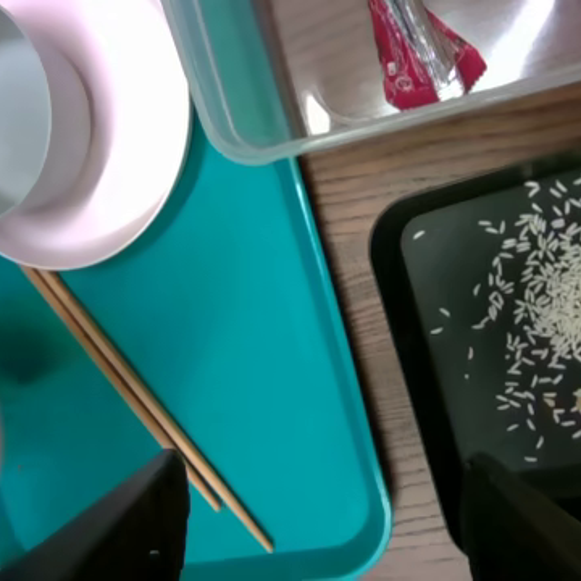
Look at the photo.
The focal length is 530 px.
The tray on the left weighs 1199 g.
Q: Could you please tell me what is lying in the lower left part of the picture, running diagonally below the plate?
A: A pair of wooden chopsticks
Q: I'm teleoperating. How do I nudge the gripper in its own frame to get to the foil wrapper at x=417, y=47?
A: Move the gripper 0.041m to the right, 0.072m up and 0.187m forward.
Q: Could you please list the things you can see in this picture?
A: There are two trays, a pair of chopsticks, a cup on a plate, a clear plastic container with a wrapped item in it, and some scattered white grains, all on a wooden surface.
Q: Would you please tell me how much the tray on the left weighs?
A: The tray on the left weighs 1199 g.
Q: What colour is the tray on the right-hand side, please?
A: The tray on the right-hand side is black.
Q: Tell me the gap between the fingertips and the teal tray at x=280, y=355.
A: 0.214m away.
